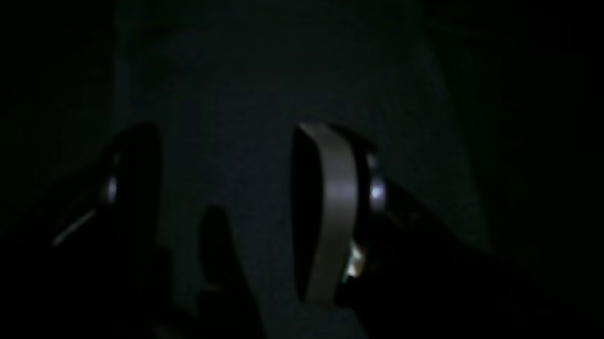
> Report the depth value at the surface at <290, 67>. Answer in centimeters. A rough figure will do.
32
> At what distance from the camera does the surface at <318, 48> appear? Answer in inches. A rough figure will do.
13
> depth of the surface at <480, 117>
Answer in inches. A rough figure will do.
12
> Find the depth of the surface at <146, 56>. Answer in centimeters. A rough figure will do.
32
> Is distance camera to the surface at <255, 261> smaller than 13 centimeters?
No
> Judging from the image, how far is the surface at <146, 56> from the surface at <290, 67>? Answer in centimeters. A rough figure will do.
12
